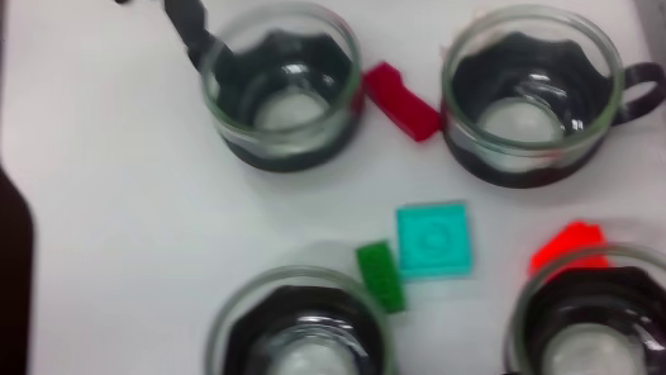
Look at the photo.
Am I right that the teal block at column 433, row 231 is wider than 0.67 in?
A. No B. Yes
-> B. Yes
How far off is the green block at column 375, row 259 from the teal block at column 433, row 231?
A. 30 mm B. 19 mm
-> A. 30 mm
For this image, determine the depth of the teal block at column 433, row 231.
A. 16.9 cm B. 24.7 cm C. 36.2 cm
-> C. 36.2 cm
